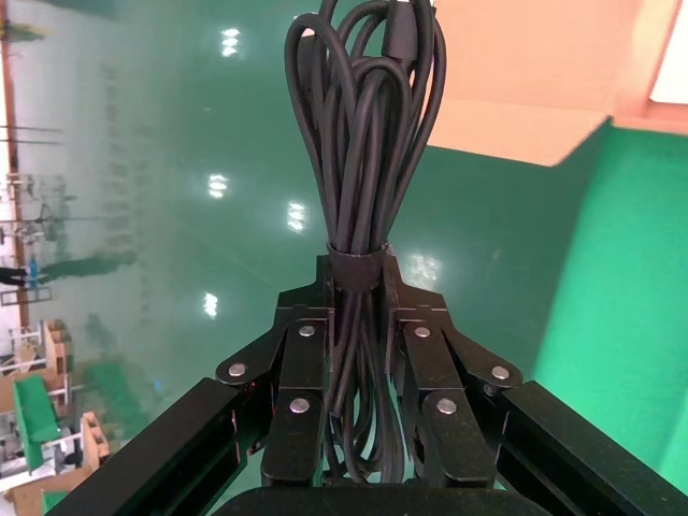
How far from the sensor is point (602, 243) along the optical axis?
394 millimetres

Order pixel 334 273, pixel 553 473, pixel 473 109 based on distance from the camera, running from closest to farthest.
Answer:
pixel 553 473
pixel 334 273
pixel 473 109

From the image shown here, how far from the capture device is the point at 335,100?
5.17 inches

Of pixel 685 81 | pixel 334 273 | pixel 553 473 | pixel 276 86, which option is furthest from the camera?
pixel 276 86

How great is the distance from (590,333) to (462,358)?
352 millimetres

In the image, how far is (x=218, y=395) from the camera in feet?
0.327

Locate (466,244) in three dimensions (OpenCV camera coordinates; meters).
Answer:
(0.126, -0.014, 0.488)

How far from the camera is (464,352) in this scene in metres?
0.116

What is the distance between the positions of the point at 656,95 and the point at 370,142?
330 mm

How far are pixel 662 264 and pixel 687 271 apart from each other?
0.053 feet

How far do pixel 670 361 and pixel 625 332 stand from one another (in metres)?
0.037

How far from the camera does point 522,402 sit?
99 millimetres

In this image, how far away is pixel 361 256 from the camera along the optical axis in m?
0.144

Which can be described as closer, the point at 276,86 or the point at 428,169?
the point at 428,169

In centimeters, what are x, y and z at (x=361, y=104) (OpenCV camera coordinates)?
(0.5, -4.1, 12.6)

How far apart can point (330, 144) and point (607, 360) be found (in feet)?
1.218

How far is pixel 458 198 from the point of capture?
49.0cm

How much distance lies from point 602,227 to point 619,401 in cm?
14.9

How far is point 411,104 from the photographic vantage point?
0.132 meters

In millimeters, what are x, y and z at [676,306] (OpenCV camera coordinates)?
(255, 38, 362)

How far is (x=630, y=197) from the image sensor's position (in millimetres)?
375

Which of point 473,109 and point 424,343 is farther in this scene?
point 473,109

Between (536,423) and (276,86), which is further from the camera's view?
(276,86)
